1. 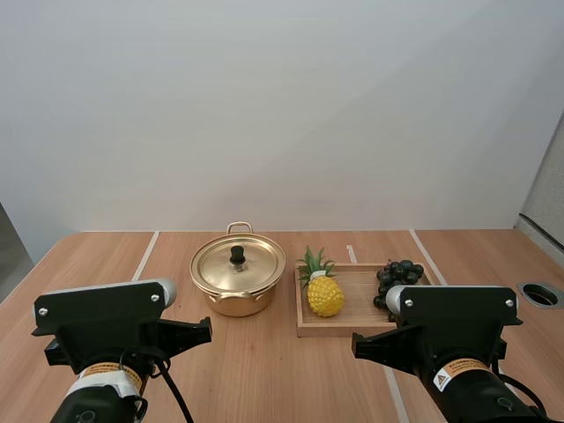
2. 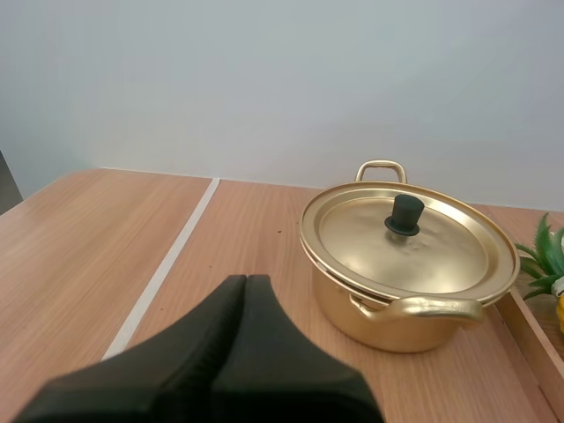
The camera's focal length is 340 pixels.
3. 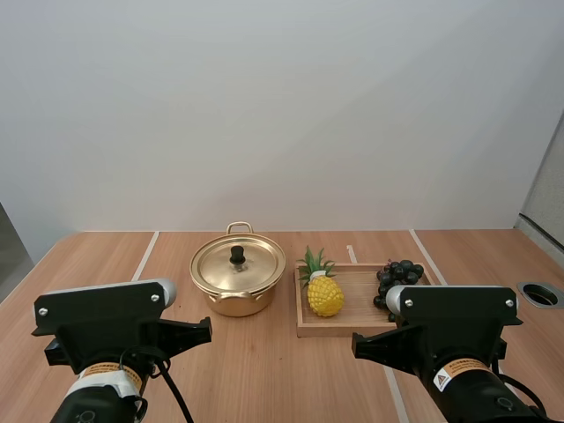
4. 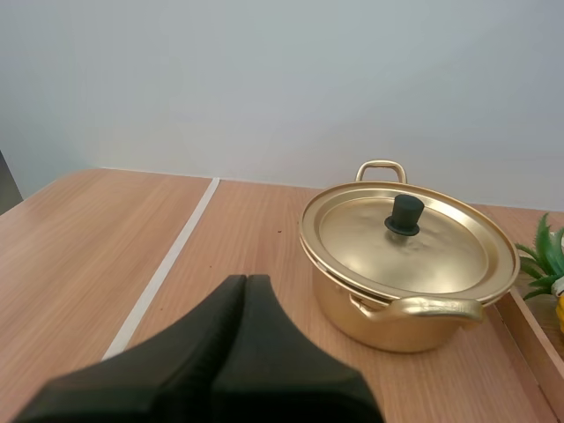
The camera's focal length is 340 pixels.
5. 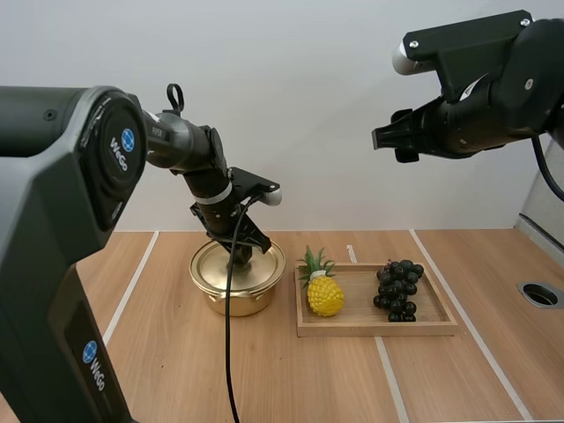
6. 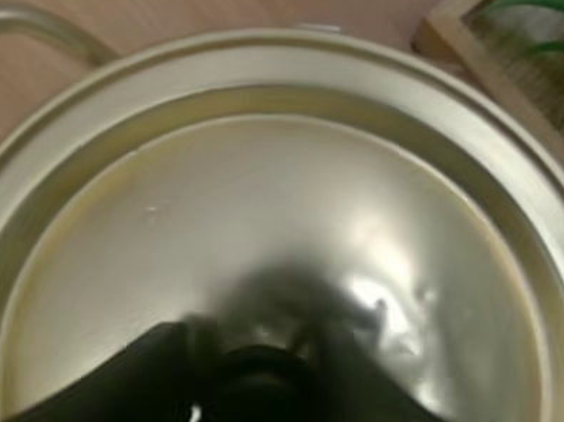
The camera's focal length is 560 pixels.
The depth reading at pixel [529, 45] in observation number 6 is 19.0 cm.
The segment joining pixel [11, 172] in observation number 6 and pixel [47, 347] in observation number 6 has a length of 4.2 cm.
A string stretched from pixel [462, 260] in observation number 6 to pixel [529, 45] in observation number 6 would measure 10.5 cm.
